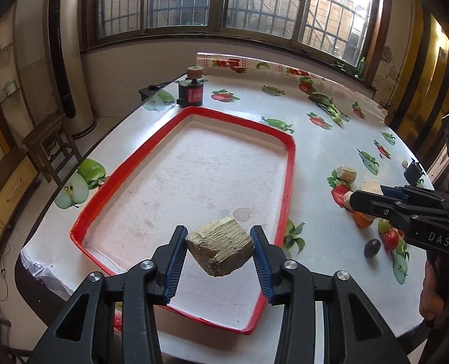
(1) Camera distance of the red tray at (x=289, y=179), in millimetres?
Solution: 234
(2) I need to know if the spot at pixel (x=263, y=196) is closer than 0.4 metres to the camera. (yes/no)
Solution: Yes
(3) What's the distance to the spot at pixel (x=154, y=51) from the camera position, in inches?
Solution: 45.0
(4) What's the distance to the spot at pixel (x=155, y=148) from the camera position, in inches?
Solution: 10.3
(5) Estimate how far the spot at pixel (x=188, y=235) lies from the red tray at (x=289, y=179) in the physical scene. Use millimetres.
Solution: 172
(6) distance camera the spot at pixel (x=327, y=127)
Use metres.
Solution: 0.418
